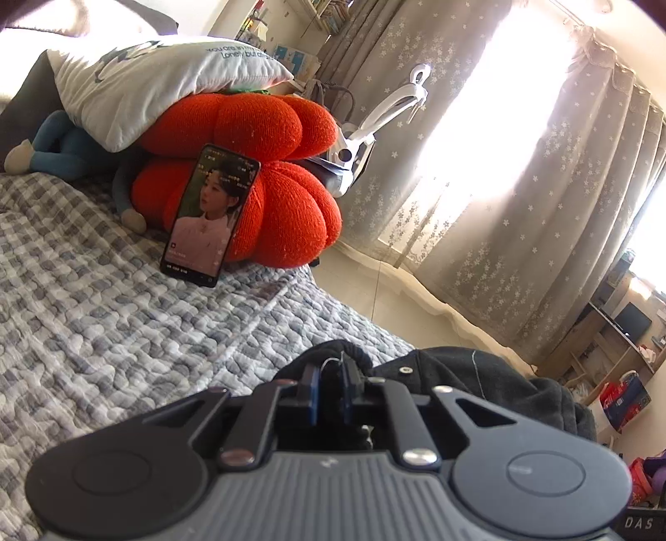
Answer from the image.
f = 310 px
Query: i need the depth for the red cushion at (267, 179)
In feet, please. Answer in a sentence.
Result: The red cushion at (267, 179) is at a depth of 1.4ft.
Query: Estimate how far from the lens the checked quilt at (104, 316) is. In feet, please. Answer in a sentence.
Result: The range from the camera to the checked quilt at (104, 316) is 0.8ft.
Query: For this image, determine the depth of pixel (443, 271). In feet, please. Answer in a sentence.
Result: Pixel (443, 271) lies at roughly 6.4ft from the camera.
